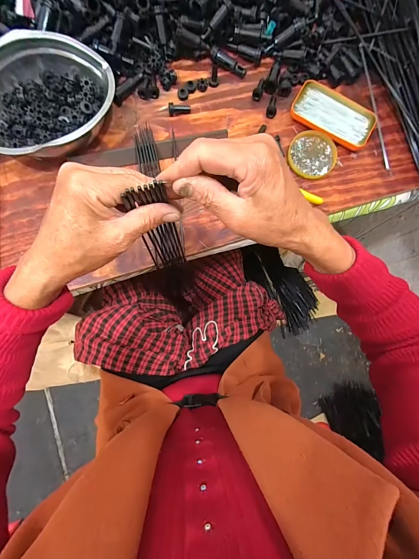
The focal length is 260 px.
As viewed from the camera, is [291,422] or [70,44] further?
[70,44]

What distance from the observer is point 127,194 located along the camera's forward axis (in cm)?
21.6

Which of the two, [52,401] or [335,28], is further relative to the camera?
[52,401]

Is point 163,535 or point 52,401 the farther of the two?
point 52,401

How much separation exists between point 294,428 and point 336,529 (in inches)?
3.01

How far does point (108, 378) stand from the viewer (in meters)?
0.544

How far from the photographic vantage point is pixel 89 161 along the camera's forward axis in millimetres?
448

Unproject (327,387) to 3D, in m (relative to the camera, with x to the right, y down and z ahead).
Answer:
(0.520, 0.478, 1.108)

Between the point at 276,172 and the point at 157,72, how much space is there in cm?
41.9

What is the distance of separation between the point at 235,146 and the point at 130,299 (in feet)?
1.604

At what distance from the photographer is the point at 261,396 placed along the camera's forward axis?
405 mm

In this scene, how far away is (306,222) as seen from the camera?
220 mm

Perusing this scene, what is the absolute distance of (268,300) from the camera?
0.722 metres

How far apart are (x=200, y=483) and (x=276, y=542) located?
0.069m

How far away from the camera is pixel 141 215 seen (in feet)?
0.773

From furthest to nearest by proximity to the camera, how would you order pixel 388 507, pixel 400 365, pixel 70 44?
pixel 70 44 > pixel 400 365 > pixel 388 507

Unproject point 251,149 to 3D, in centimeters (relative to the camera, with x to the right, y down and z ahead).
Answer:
(3.1, -9.2, 19.1)

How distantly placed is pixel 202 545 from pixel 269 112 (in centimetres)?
57.3

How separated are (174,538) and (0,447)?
22.2 centimetres

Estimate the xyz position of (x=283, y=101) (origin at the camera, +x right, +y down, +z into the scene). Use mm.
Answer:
(138, -325, 493)

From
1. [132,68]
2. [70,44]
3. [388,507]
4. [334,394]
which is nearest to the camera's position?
[388,507]

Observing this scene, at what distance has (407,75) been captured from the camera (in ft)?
1.524

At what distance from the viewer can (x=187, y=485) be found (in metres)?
0.193
